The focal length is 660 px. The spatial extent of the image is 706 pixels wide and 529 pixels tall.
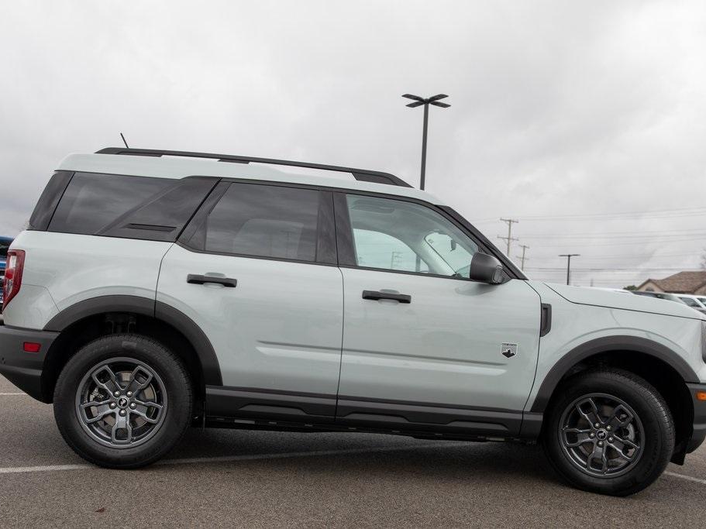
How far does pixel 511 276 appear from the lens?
14.4 ft

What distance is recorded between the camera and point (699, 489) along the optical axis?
4.52 metres

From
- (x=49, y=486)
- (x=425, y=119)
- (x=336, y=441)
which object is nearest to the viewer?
(x=49, y=486)

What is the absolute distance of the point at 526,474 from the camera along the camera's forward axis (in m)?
4.69

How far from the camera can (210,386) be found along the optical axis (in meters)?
4.20

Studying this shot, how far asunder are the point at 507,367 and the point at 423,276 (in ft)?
2.58

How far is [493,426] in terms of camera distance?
4.22 m

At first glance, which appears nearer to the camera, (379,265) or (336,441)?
(379,265)

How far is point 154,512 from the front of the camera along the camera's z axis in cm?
347

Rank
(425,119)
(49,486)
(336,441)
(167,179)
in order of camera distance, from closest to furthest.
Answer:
1. (49,486)
2. (167,179)
3. (336,441)
4. (425,119)

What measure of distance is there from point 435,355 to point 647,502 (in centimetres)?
163

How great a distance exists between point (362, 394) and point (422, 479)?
0.76m

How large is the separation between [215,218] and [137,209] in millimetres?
526

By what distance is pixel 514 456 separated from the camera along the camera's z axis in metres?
5.27

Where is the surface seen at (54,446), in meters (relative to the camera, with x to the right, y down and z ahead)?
(-2.10, 1.28, 4.68)

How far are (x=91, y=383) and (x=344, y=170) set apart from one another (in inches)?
86.8

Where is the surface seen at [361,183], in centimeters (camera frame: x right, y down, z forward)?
(6, -56, 458)

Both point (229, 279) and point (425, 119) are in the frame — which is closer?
point (229, 279)

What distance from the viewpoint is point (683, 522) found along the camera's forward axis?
149 inches

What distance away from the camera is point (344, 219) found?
447 cm

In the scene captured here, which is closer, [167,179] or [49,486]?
[49,486]

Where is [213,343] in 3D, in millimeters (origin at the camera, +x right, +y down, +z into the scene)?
(-878, 497, 4185)

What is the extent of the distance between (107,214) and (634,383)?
11.9ft
